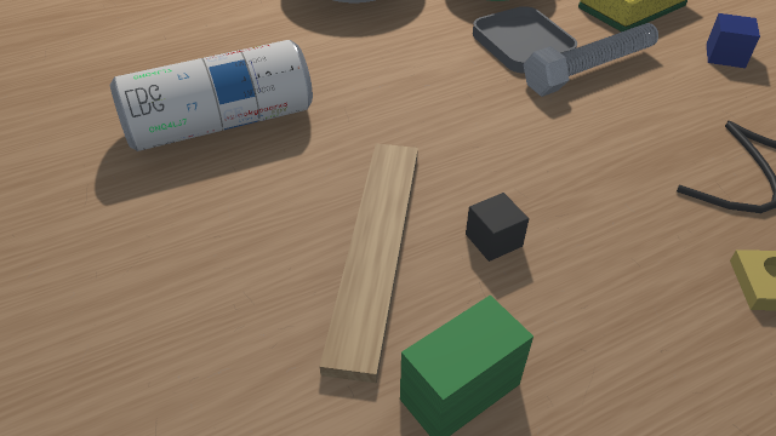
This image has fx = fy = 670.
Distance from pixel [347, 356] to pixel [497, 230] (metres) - 0.116m
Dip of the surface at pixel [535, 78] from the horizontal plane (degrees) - 90°
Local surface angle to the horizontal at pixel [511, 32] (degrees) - 0°
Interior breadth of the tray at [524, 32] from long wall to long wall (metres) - 0.062m
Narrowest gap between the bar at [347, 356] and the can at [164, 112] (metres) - 0.061m
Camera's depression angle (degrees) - 46°
